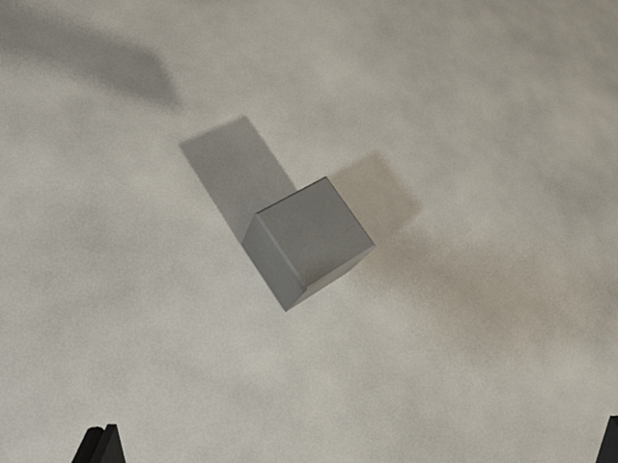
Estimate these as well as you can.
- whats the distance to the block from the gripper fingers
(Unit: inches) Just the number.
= 3.8
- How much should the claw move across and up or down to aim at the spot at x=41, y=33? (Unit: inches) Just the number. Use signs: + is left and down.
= 5.2, -2.6
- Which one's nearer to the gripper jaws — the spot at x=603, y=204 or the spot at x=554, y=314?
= spot at x=554, y=314
